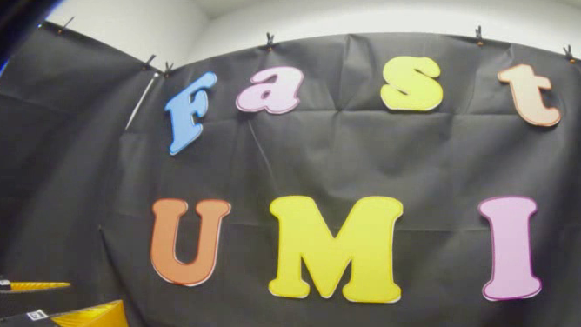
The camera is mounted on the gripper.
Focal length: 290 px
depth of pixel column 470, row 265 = 50 centimeters.
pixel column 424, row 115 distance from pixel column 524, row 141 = 30 centimeters.
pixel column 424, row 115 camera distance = 71 centimeters.
